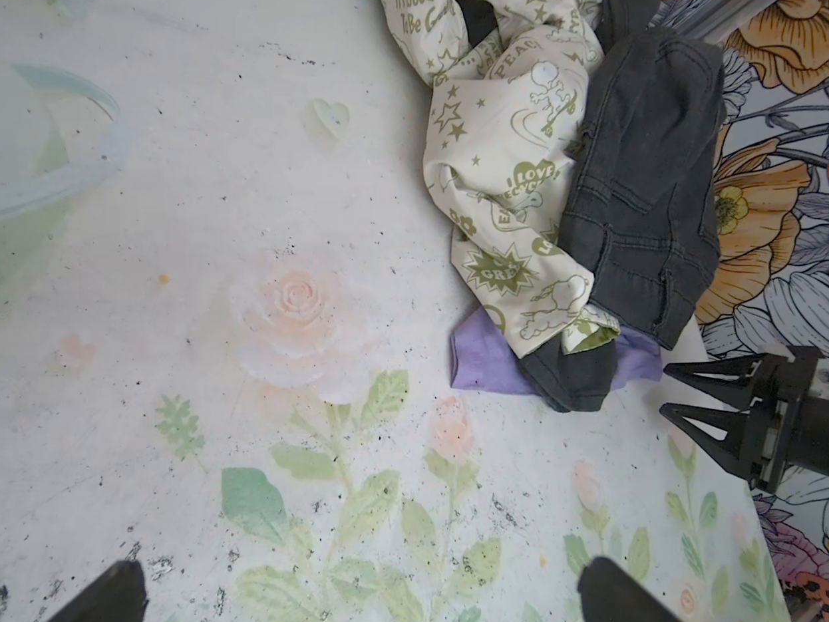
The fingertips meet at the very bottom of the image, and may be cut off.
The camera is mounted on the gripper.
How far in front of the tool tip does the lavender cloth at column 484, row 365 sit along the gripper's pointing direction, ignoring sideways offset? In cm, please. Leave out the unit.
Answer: 26.0
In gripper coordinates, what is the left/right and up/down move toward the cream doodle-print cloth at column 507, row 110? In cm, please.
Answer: right by 11.5 / up by 7.7
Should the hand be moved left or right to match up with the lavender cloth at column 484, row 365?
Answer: right
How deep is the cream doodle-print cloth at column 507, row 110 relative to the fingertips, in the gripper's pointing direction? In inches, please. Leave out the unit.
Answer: 12.5
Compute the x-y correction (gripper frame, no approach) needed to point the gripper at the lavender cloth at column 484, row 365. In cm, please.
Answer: right by 10.4 / down by 10.2
